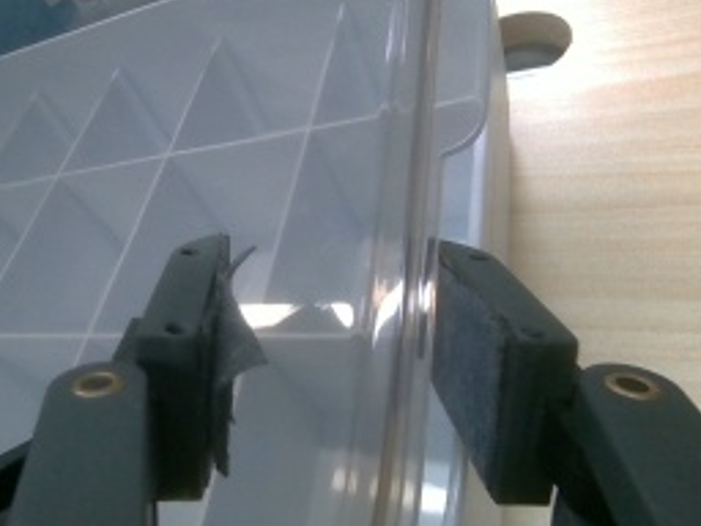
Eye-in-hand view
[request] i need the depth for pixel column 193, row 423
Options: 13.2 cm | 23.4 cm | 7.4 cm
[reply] 7.4 cm
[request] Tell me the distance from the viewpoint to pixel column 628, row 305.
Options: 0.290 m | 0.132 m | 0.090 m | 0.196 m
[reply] 0.196 m
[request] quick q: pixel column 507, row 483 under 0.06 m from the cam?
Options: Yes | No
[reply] No
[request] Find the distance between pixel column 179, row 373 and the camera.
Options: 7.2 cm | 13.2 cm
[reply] 7.2 cm
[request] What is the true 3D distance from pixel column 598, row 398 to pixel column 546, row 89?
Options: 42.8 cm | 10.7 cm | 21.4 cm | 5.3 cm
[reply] 21.4 cm
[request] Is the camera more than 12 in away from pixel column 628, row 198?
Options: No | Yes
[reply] No
